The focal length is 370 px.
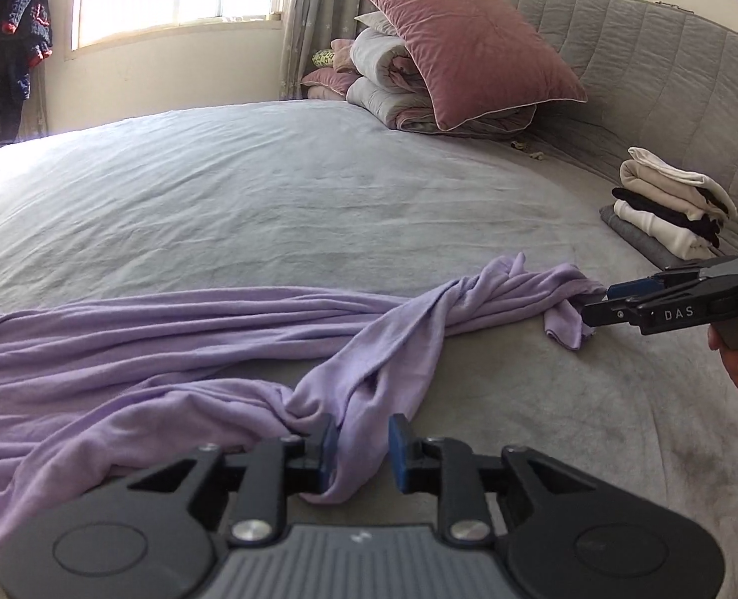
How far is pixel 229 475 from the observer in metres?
0.083

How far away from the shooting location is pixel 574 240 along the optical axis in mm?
469

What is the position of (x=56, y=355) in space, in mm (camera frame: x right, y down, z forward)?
(-211, 32, 185)

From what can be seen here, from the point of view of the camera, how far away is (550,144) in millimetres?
998

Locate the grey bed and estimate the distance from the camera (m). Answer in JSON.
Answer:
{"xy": [265, 182], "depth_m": 0.489}

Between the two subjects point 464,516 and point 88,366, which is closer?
point 464,516

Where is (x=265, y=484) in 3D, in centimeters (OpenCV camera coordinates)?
(-2.2, 3.9, 7.1)

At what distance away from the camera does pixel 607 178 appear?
80.8 cm

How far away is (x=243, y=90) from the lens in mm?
2018

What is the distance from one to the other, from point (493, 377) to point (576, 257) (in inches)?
11.15

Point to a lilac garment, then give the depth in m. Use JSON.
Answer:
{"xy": [165, 341], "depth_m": 0.216}

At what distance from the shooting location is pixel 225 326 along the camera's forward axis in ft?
0.761

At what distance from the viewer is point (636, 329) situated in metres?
0.304

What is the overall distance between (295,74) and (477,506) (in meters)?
2.426

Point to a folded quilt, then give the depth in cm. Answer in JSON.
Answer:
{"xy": [389, 97], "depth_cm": 96.8}

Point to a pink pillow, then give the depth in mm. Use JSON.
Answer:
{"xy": [469, 52], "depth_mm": 733}

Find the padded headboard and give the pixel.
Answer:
(664, 67)

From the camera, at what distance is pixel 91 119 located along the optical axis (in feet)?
5.487

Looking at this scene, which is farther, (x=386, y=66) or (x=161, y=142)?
(x=386, y=66)

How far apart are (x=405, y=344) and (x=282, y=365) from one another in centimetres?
7.6

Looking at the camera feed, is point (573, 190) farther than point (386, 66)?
No

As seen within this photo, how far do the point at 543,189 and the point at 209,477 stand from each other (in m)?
0.720
